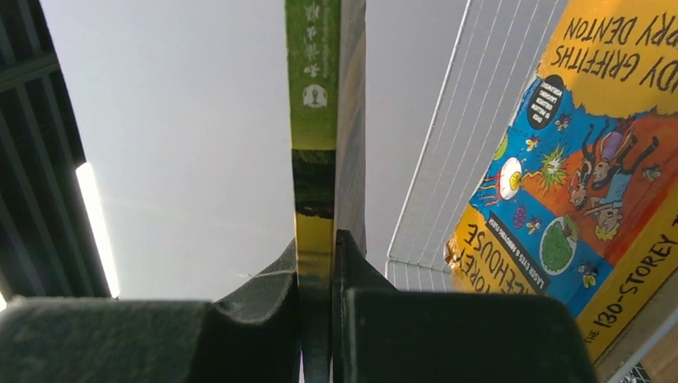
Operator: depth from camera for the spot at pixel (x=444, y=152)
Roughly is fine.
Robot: 13in
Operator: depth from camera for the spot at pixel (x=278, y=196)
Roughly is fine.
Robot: 24in
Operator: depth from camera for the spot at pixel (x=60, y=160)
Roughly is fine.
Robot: 82in
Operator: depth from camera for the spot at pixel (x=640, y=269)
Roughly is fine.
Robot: 5in
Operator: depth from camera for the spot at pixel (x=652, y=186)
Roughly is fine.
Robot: 5in
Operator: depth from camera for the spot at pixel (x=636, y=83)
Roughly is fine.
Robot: 6in
